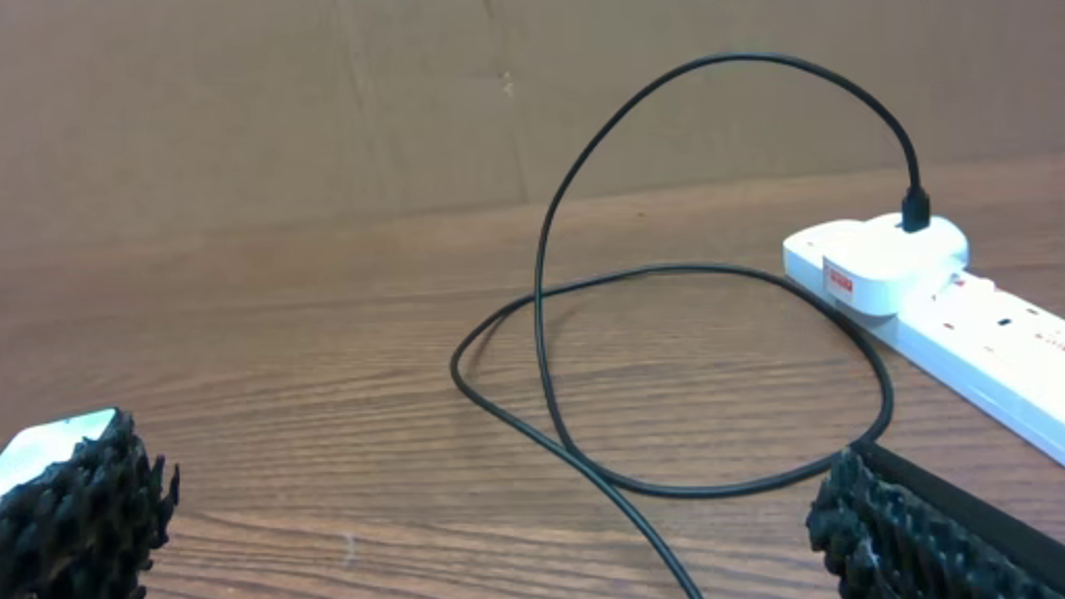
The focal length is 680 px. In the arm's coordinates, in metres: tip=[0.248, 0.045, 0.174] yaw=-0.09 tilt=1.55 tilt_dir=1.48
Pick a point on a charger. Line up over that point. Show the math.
Charger: at (894, 264)
Spot straight below the gripper: below the picture
Gap right in the picture ≈ 0.177 m
Gap up in the picture ≈ 0.240 m
Picture right, in the arm's axes = (cos(yaw), sin(yaw)) = (cos(-0.09), sin(-0.09)) = (0.996, -0.090)
Picture up, in the arm's axes = (-sin(yaw), cos(yaw)) = (0.090, 0.996)
Move = gap right · picture right + gap up · picture up = 0.177 · (0.996, -0.090) + 0.240 · (0.090, 0.996) = (0.198, 0.223) m
Target = tip + move = (0.248, 0.045) + (0.198, 0.223) = (0.446, 0.268) m
Distance to move = √(0.198² + 0.223²) = 0.298 m
Lined up before the move (within 0.02 m)? 0.298 ≥ 0.02, so no
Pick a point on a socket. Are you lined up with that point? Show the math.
Socket: at (984, 322)
Spot straight below the gripper: below the picture
Gap right in the picture ≈ 0.211 m
Gap up in the picture ≈ 0.215 m
Picture right, in the arm's axes = (cos(yaw), sin(yaw)) = (cos(-0.09), sin(-0.09)) = (0.996, -0.090)
Picture up, in the arm's axes = (-sin(yaw), cos(yaw)) = (0.090, 0.996)
Move = gap right · picture right + gap up · picture up = 0.211 · (0.996, -0.090) + 0.215 · (0.090, 0.996) = (0.230, 0.195) m
Target = tip + move = (0.248, 0.045) + (0.230, 0.195) = (0.478, 0.240) m
Distance to move = √(0.230² + 0.195²) = 0.302 m
Lined up (within 0.02 m)? 0.302 ≥ 0.02, so no
